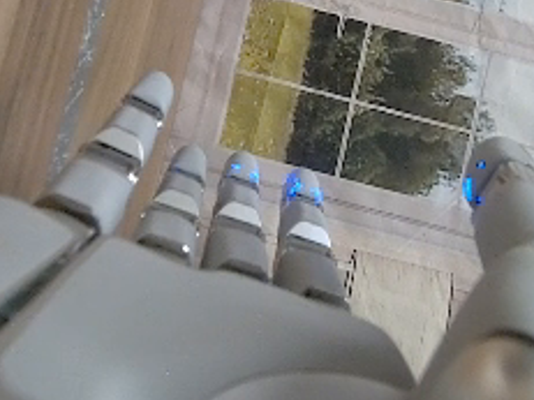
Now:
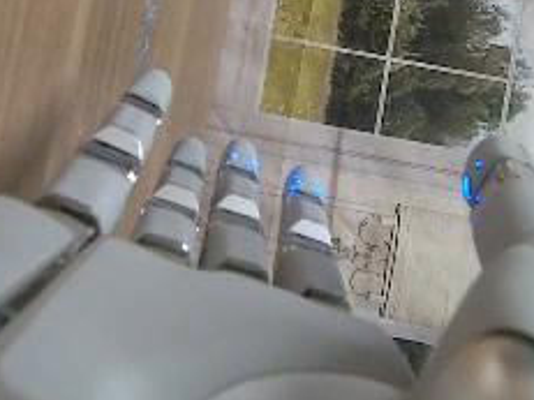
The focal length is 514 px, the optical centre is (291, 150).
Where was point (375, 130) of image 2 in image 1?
[336, 172]
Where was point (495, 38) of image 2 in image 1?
[460, 88]
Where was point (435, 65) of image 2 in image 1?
[400, 112]
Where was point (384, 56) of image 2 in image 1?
[349, 98]
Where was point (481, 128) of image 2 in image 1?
[442, 177]
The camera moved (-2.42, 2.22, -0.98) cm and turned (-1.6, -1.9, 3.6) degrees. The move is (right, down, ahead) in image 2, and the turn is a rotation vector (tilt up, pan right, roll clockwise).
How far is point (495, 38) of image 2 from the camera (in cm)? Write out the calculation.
In image 1: (460, 88)
Lens distortion: small, but non-square pixels can throw off triangulation
Depth ≈ 53.8 cm
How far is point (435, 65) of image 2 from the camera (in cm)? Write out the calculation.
In image 1: (400, 112)
Lens distortion: small, but non-square pixels can throw off triangulation
Depth ≈ 53.8 cm
